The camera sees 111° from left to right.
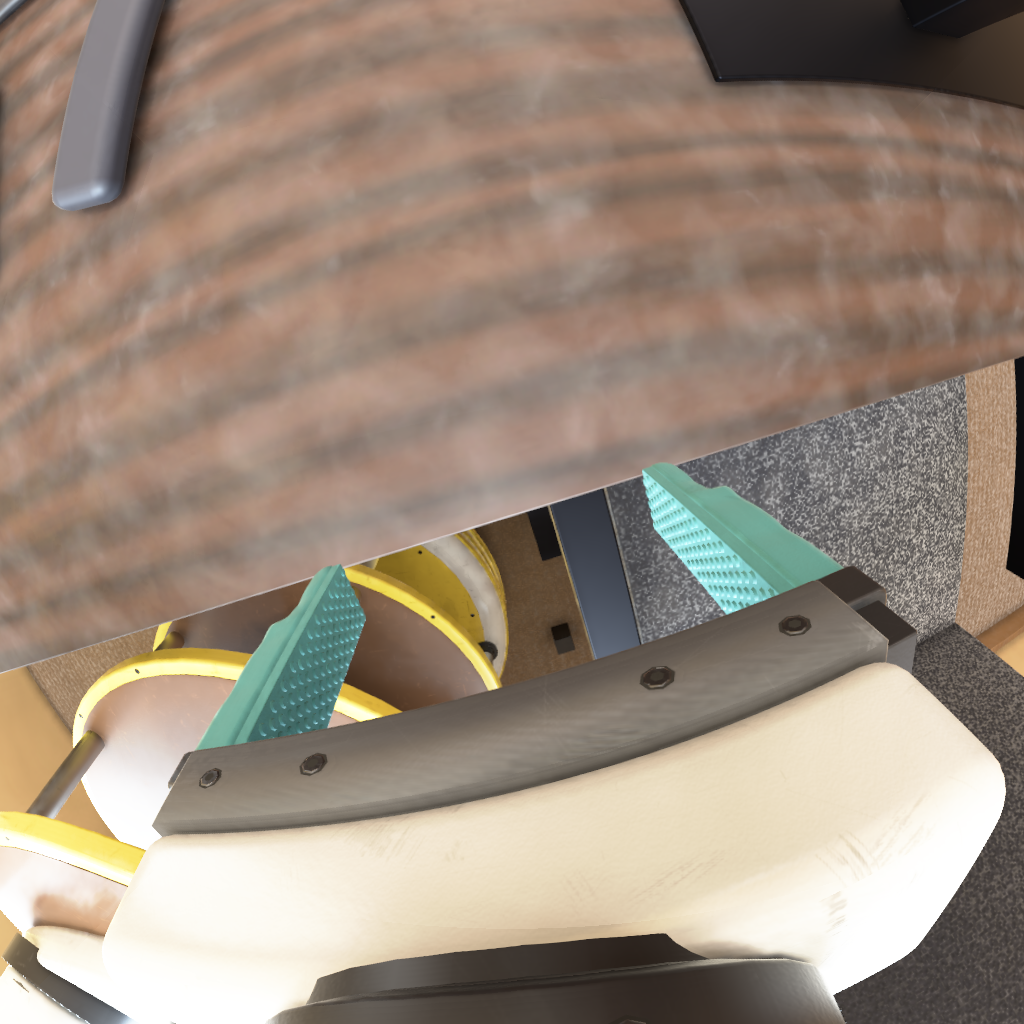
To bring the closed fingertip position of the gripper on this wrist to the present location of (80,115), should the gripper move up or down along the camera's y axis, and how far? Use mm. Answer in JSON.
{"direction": "up", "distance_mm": 237}

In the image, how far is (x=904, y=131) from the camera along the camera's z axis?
0.717ft

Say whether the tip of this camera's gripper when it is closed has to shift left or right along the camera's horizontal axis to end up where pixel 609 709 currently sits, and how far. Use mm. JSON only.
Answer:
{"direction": "right", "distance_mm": 17}

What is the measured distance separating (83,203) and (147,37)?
11.1cm

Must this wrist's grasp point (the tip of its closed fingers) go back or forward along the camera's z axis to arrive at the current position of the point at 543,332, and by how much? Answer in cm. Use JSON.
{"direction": "forward", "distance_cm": 7.5}

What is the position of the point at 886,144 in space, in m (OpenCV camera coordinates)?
(0.242, -0.237, 0.223)

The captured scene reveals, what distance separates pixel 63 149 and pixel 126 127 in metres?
0.041

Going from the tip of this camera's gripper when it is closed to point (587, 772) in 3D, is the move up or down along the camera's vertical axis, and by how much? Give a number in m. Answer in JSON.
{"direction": "down", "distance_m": 0.018}

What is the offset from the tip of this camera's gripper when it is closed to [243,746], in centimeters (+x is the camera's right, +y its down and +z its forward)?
(-4.0, 2.7, -11.0)

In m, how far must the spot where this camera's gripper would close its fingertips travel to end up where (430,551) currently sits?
0.720

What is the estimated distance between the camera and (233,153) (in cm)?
21.5

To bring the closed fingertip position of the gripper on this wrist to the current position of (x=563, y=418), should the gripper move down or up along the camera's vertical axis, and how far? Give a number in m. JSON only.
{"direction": "up", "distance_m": 0.062}

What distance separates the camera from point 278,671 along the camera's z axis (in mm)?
120

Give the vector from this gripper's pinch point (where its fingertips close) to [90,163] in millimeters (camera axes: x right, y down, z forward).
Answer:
(-227, -204, -5)

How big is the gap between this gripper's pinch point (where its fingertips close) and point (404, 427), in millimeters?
117

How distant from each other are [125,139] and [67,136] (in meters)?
0.040

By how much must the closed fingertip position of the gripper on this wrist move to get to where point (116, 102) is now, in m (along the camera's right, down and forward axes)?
(-0.216, -0.241, -0.013)

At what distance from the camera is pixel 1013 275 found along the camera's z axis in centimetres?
25.0

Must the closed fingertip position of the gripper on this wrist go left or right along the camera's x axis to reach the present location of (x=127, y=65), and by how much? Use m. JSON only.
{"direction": "left", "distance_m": 0.213}

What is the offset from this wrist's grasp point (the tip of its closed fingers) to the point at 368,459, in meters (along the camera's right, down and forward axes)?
(-0.072, -0.041, 0.092)
